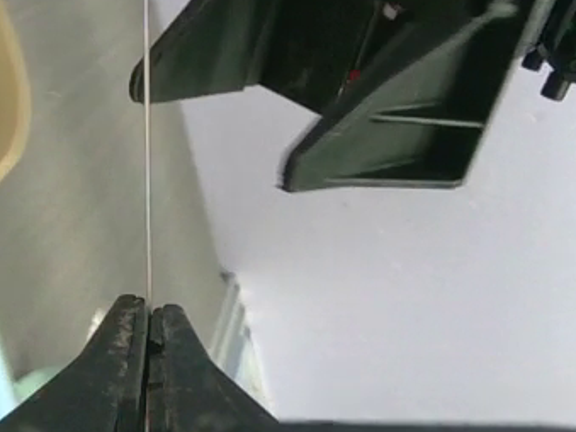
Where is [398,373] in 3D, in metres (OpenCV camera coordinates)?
(0.116, 0.172, 0.835)

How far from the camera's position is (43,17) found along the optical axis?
0.418 m

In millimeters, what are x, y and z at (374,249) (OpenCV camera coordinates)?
(83, 33, 762)

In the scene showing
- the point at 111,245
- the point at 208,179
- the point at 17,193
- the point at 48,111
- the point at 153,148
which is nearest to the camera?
the point at 17,193

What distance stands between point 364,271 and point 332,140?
55.8cm

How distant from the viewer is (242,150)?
28.17 inches

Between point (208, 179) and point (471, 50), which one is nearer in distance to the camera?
point (471, 50)

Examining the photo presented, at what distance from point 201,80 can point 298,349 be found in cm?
58.7

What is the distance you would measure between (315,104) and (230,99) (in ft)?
1.291

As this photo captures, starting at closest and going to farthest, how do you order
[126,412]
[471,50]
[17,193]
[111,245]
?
[126,412] < [471,50] < [17,193] < [111,245]

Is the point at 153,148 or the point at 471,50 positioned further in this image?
the point at 153,148

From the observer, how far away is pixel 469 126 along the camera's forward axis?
266 millimetres

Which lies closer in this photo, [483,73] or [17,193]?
[483,73]

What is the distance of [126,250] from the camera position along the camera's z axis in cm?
50.9

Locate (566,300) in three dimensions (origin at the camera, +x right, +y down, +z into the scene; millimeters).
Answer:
(263, 82, 765)

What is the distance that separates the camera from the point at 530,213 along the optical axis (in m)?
0.727

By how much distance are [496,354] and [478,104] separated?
0.592 m

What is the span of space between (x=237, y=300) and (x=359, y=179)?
1.823 ft

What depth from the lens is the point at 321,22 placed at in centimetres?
29.5

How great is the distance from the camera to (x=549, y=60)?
1.114 feet

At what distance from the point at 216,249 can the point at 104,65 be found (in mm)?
291

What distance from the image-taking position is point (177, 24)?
10.45 inches

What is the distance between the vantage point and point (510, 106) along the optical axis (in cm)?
68.2
